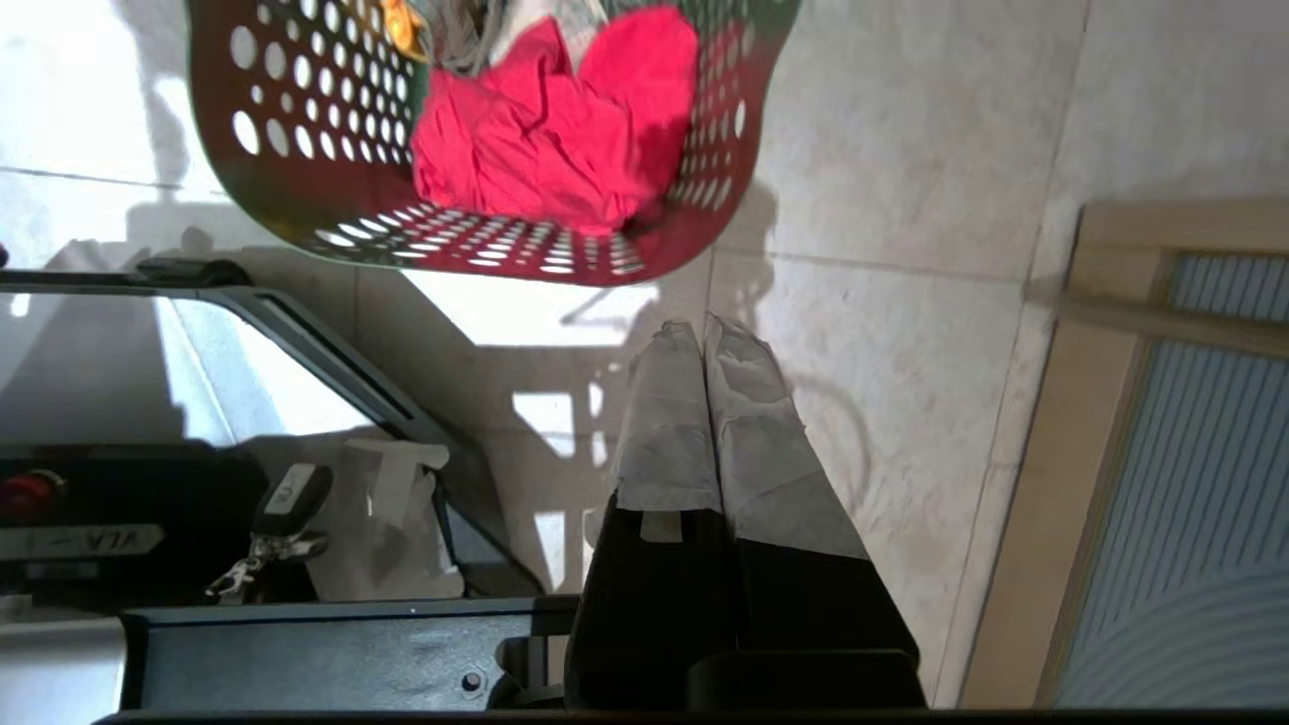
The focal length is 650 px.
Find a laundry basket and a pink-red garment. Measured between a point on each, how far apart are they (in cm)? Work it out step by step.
Laundry basket: pixel (306, 87), depth ~ 38.7 cm
Pink-red garment: pixel (548, 144), depth ~ 45.6 cm
Difference in the image plane ~ 13.5 cm
Depth difference = 45.6 - 38.7 = 6.9 cm
Straight-line distance = sqrt(difference in the image plane**2 + depth difference**2) = sqrt(13.5**2 + 6.9**2) = 15.2 cm
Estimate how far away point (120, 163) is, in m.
0.57
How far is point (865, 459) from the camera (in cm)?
70.8
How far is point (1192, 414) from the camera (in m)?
0.53
